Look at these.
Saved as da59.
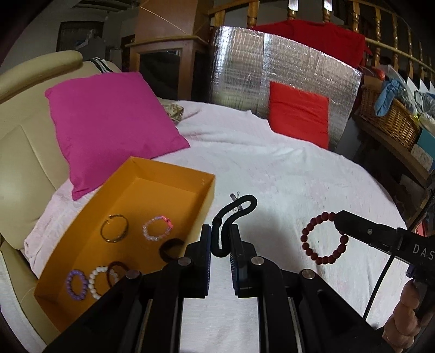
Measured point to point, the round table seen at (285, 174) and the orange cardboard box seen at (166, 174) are three hundred thirty-one millimetres apart.
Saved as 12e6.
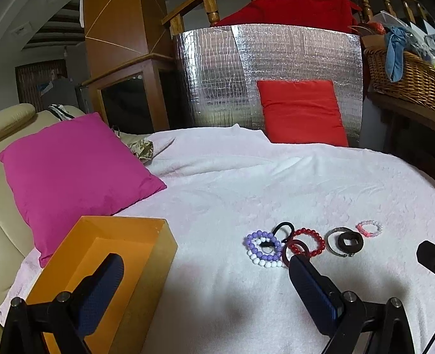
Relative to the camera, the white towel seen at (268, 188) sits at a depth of four hundred forty millimetres.
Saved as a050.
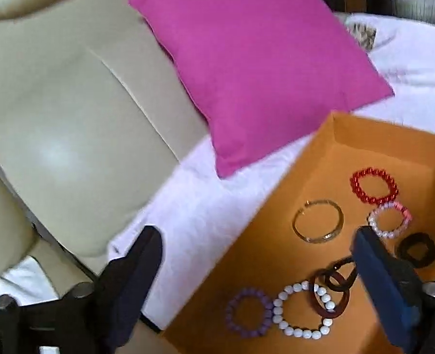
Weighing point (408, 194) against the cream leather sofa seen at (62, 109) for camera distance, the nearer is point (408, 194).
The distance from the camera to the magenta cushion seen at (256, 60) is four hundred twenty-two millimetres.
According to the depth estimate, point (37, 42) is four hundred thirty-seven millimetres from the camera.
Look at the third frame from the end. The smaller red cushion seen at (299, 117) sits seven hundred ninety-five millimetres from the camera.
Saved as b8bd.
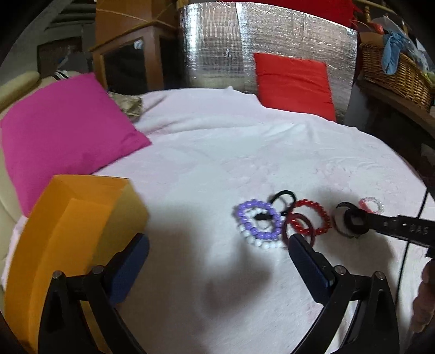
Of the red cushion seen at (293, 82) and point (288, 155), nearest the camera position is point (288, 155).
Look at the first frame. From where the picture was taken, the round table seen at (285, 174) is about four hundred sixty millimetres away.
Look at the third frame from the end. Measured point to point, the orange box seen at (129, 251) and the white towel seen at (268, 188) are three hundred twenty-three millimetres apart.
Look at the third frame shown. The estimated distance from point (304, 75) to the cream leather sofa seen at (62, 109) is three hundred eighty-four millimetres.
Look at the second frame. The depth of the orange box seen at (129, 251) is two hundred ninety-three millimetres.
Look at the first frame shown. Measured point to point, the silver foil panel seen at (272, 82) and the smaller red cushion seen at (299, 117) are two hundred eighty-seven millimetres apart.
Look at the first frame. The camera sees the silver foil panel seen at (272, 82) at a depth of eight hundred forty-two millimetres.
